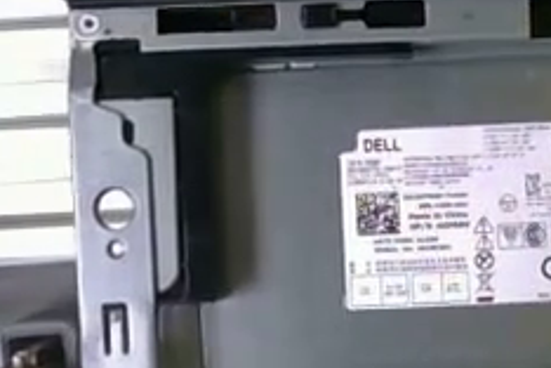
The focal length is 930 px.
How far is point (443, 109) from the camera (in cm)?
22.2
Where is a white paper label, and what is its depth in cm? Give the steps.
Location: (519, 211)
Edges: (501, 126), (508, 303)
Size in the image = sqrt((508 - 501)^2 + (303 - 126)^2) = 177 px
Actual size ≈ 4.2 cm
Distance = focal length * actual size / size in the image = 930 * 4.2 / 177 = 22.1 cm
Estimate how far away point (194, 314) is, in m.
0.222
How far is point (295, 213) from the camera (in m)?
0.222
